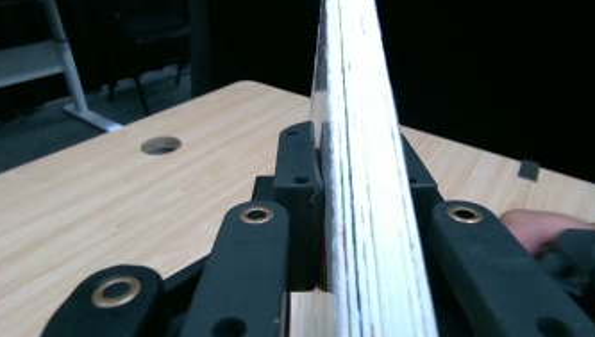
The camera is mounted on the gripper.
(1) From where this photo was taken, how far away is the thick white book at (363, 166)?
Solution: 2.9 inches
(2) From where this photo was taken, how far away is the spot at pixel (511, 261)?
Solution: 2.4 inches
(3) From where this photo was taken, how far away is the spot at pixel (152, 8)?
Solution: 76.3 inches
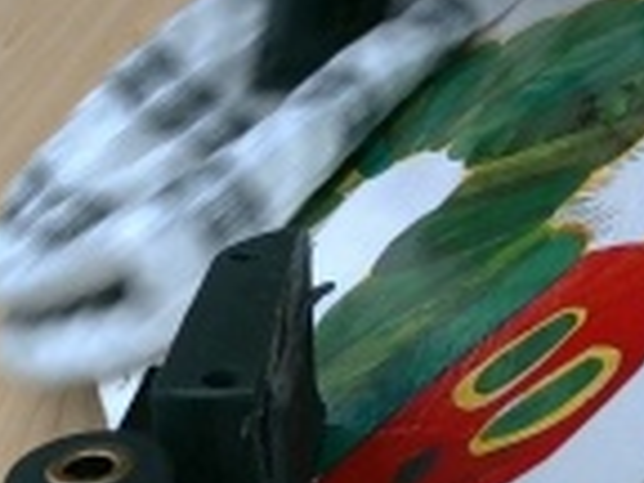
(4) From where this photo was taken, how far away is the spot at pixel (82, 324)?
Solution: 7.4 inches
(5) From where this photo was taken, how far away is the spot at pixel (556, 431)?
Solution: 3.4 inches
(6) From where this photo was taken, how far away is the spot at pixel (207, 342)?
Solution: 3.4 inches
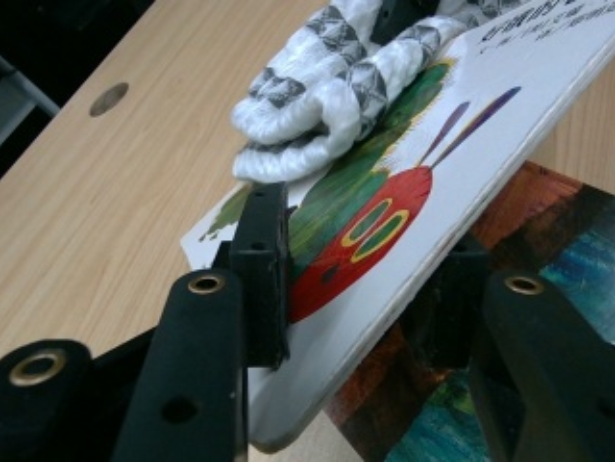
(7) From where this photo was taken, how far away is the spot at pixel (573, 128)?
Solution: 7.2 inches
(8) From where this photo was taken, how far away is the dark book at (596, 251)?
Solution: 5.6 inches
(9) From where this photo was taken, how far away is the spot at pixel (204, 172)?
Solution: 10.9 inches
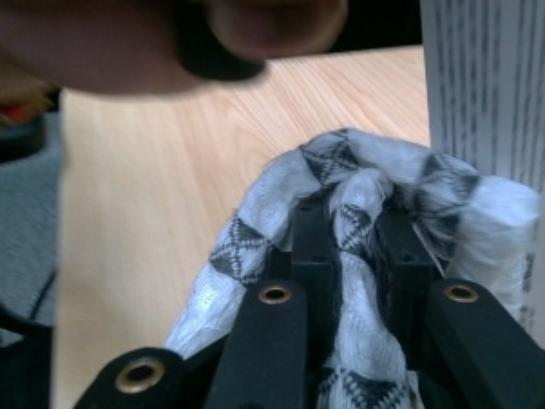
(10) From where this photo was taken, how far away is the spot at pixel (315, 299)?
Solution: 2.9 inches
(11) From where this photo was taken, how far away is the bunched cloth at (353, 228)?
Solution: 3.4 inches
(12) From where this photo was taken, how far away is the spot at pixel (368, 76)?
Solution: 15.7 inches
